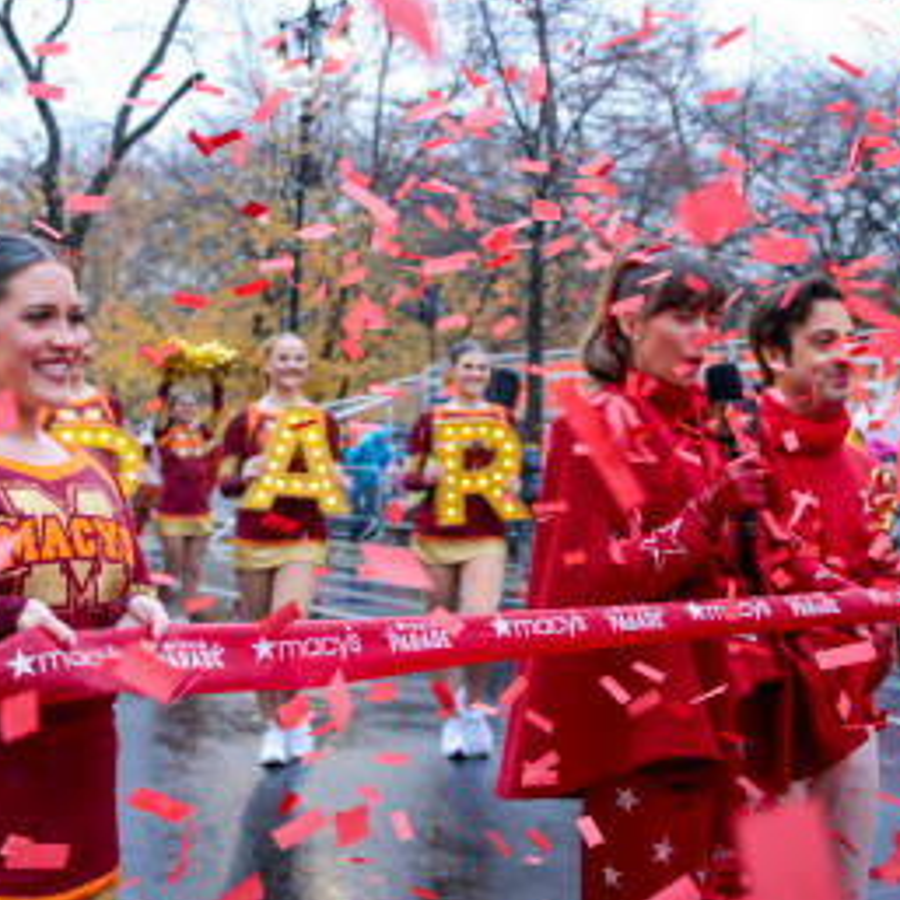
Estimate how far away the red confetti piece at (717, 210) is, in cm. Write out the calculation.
Opposite edges: (680, 231), (745, 194)
Real span ≈ 21.0 cm
Span in the image = sqrt((745 - 680)^2 + (231 - 194)^2) = 75 px
Focal length ≈ 1460 px
Depth = focal length * real span / span in the image = 1460 * 21.0 / 75 = 408.8 cm
